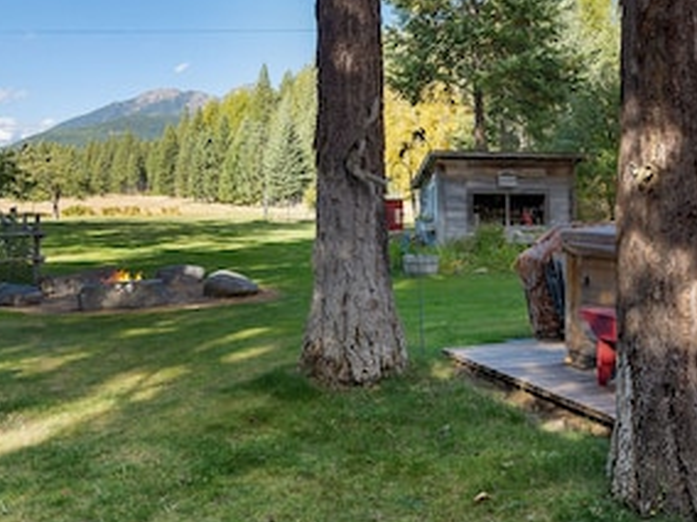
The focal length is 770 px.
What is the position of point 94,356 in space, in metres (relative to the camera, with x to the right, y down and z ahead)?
(-2.91, 1.08, 9.38)

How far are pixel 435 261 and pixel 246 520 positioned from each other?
47.4 ft

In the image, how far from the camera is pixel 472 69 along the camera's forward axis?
2314 cm

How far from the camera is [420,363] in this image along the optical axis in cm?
700

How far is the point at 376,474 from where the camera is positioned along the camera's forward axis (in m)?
4.53

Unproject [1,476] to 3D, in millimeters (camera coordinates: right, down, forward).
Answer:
(-2068, 1280, 4974)

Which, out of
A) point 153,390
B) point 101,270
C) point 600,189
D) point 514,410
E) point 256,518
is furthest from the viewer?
point 600,189

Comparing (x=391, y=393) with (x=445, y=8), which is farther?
(x=445, y=8)

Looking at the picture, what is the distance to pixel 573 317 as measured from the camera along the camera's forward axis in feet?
21.7

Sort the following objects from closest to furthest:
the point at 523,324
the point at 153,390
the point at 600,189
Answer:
the point at 153,390 → the point at 523,324 → the point at 600,189

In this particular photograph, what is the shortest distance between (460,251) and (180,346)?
11028mm

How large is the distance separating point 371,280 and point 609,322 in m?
1.87

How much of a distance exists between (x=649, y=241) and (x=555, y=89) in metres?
20.7

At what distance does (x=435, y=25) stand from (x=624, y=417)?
69.6 ft

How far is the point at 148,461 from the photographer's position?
16.4 feet

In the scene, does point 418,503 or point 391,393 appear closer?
point 418,503

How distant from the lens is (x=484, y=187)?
20630 millimetres

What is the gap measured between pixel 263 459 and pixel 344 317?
62.0 inches

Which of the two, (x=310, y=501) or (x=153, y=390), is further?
(x=153, y=390)

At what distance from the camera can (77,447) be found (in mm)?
5480

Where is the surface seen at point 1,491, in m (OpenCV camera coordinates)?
(-1.95, 1.29, 4.69)

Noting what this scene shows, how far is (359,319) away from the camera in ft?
20.2

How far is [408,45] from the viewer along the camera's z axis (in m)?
23.6
